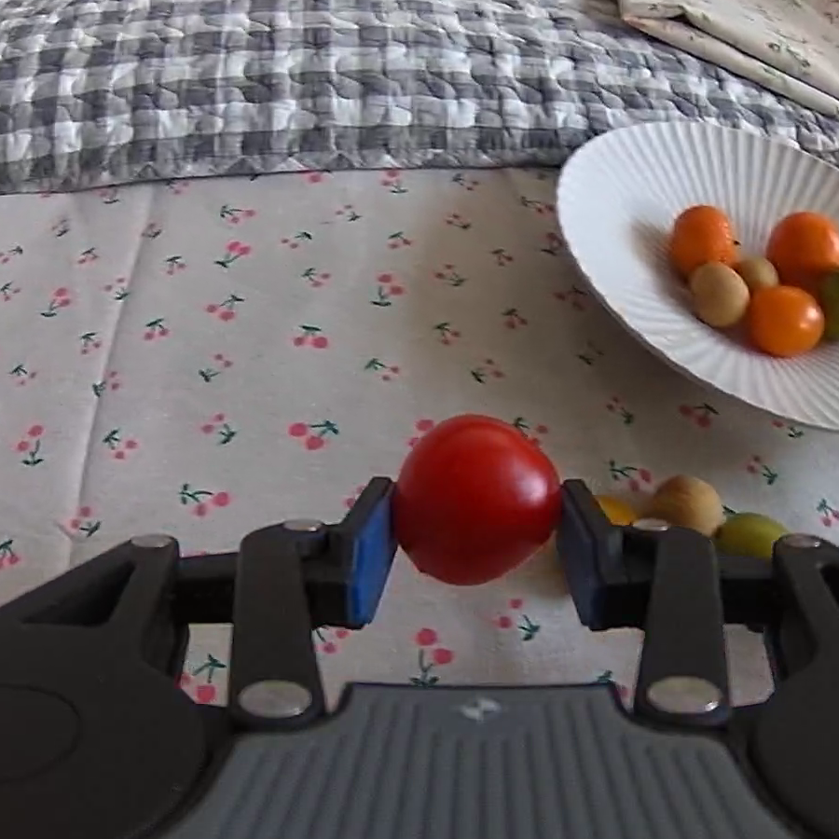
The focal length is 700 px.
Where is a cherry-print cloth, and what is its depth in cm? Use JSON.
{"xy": [29, 383], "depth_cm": 24.6}
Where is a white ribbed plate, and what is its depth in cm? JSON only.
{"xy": [629, 182], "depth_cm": 34.2}
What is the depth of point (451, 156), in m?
0.367
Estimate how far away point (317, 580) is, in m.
0.097
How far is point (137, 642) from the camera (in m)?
0.067
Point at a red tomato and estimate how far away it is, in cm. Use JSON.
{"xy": [474, 505], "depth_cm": 13.4}
